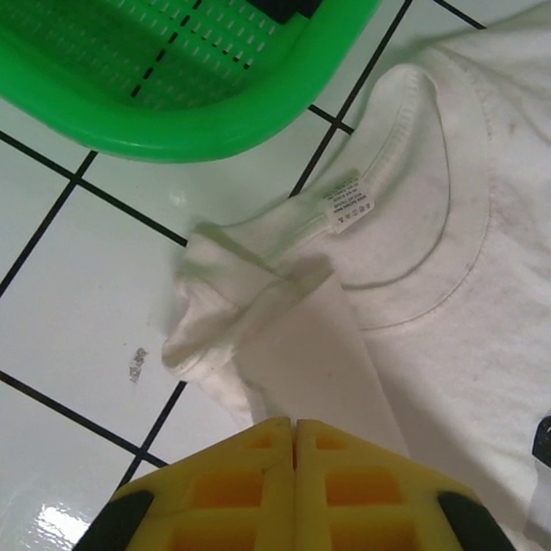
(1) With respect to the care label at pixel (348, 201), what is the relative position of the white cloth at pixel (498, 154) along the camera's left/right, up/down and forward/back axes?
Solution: right by 0.089 m; up by 0.030 m; forward by 0.015 m
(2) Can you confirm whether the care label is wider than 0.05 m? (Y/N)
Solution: N
